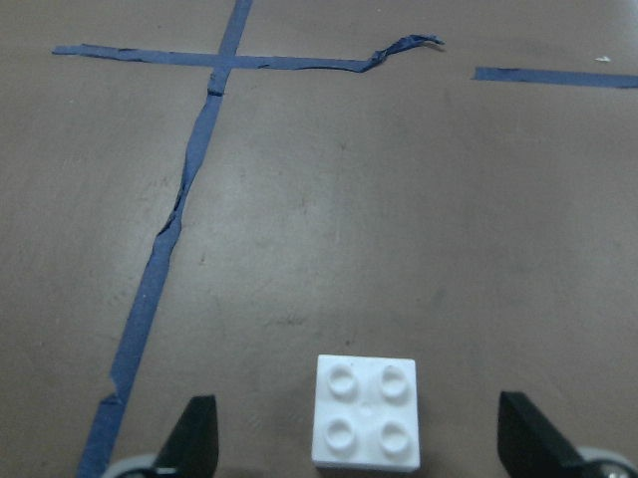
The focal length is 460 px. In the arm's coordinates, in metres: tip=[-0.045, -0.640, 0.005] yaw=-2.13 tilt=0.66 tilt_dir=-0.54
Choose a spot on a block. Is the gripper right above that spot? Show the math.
Block: pixel (366, 417)
Where the gripper would land: (356, 409)
Error right in the image ≈ 0.002 m
Error up in the image ≈ -0.007 m
Image right, in the arm's axes = (cos(yaw), sin(yaw)) = (cos(-2.13), sin(-2.13)) = (-0.531, -0.848)
Image up, in the arm's axes = (-sin(yaw), cos(yaw)) = (0.848, -0.531)
Move = error right × image right + error up × image up = 0.002 × (-0.531, -0.848) + (-0.007) × (0.848, -0.531) = (-0.007, 0.002) m
New position = tip + move = (-0.045, -0.640) + (-0.007, 0.002) = (-0.052, -0.638) m
Distance to move = √((-0.007)² + 0.002²) = 0.007 m
Lined up (within 0.02 m)? 0.007 < 0.02, so yes
